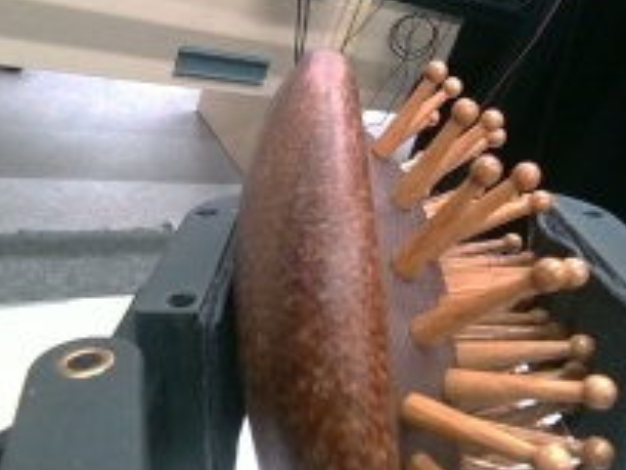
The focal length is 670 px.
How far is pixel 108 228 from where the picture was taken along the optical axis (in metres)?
1.458

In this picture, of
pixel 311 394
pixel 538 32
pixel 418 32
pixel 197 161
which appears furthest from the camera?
pixel 197 161

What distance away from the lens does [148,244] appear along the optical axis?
1466 mm

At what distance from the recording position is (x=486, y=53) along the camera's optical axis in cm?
131.3

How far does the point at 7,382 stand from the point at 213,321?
10.66 inches

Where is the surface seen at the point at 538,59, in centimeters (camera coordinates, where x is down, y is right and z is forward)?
(-34.2, 44.0, 127.6)

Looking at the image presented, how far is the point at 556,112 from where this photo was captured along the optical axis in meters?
1.363

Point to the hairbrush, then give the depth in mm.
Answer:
[317, 348], 73 mm

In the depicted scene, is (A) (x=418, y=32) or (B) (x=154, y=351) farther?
(A) (x=418, y=32)

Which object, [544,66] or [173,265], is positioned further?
[544,66]

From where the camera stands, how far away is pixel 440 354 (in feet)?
0.312

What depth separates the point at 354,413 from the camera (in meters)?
0.070

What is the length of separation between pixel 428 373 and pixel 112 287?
129.3cm

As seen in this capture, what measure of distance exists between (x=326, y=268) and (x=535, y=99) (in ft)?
4.492

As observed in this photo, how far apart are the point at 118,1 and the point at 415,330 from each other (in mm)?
1285

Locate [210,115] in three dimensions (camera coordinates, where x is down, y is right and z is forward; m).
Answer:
(-0.364, -0.310, 2.014)

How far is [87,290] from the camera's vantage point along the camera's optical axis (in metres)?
1.290

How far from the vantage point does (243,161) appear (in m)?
1.850
